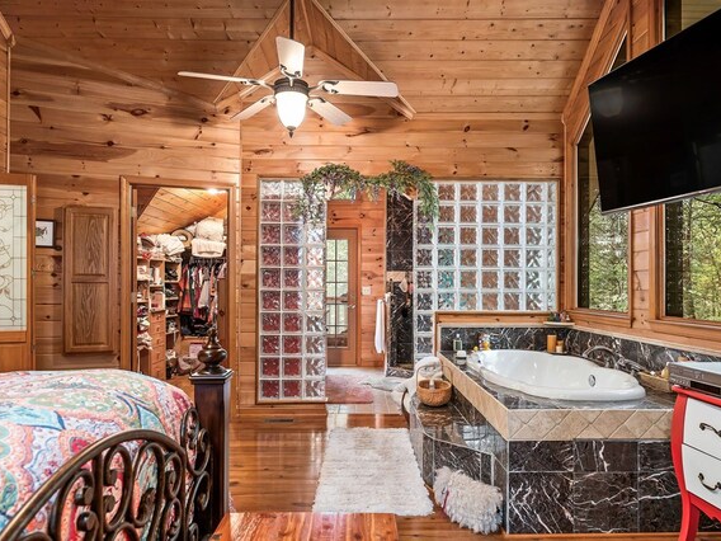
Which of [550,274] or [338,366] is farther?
[338,366]

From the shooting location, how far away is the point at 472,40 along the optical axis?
3.64 m

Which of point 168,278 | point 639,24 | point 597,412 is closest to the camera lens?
point 597,412

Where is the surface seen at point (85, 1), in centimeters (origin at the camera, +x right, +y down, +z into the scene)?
(-215, -210, 342)

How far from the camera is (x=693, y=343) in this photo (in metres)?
2.53

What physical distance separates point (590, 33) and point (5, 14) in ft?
15.6

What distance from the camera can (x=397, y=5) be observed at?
3.46 metres

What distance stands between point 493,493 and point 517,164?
2962 millimetres

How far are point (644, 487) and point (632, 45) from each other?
2.97 meters

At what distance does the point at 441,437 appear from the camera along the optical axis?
2.60 m

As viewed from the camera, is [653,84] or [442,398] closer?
[653,84]

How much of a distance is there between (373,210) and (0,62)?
4.37 metres

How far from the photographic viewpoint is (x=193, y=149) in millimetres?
4009

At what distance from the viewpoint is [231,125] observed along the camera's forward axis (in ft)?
13.4

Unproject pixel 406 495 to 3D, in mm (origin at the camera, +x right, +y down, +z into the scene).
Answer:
(274, 1331, 2555)

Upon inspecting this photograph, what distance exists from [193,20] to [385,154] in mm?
1922

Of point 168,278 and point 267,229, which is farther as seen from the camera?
point 168,278

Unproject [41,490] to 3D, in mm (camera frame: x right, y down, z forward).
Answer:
(-572, 395, 784)

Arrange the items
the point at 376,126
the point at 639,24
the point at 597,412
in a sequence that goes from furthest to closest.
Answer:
the point at 376,126 → the point at 639,24 → the point at 597,412

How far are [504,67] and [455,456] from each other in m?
3.22

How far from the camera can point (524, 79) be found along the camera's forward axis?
12.7 ft

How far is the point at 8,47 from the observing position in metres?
3.58

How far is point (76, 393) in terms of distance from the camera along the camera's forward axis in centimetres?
120
